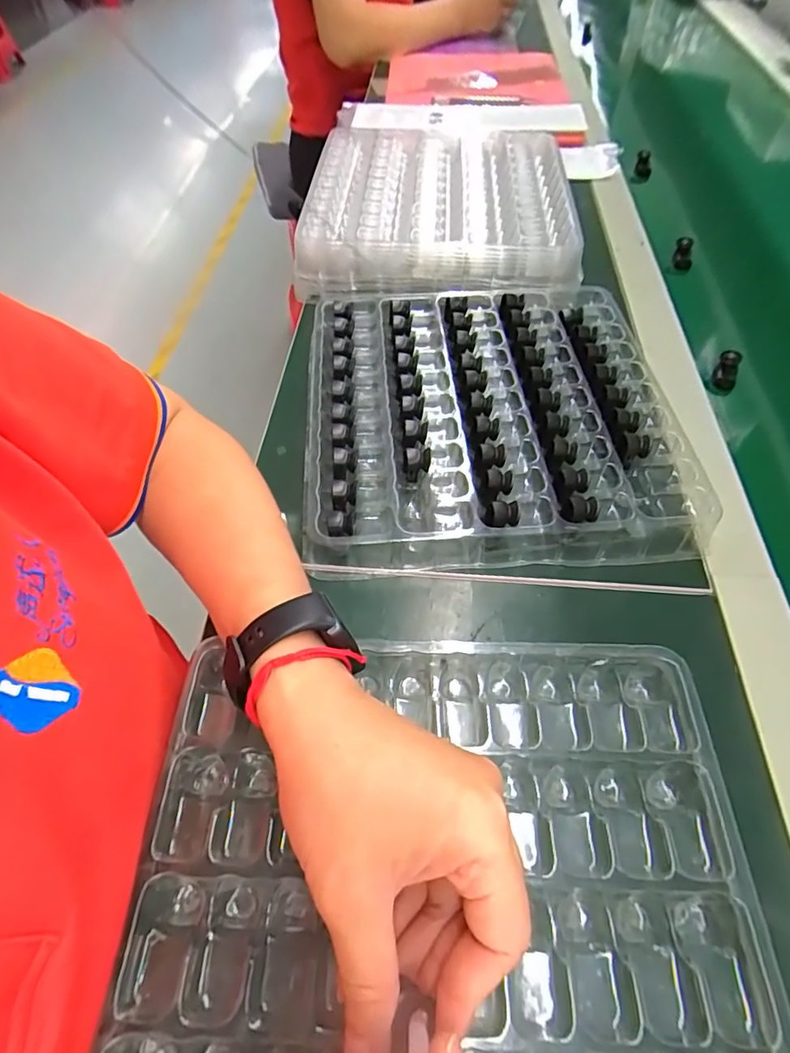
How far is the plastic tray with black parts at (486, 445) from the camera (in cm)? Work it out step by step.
Edges: (302, 505), (715, 494)
True span ≈ 30.3 cm
Span in the image = √((715 - 302)² + (505 - 494)²) = 413 px
Focal length ≈ 510 px
Depth = focal length · true span / span in the image = 510 · 30.3 / 413 = 37.4 cm
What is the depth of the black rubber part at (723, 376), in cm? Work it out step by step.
Edges: (733, 349), (718, 395)
True span ≈ 3.9 cm
Span in the image = √((733 - 718)² + (395 - 349)²) = 48 px
Depth = focal length · true span / span in the image = 510 · 3.9 / 48 = 41.4 cm
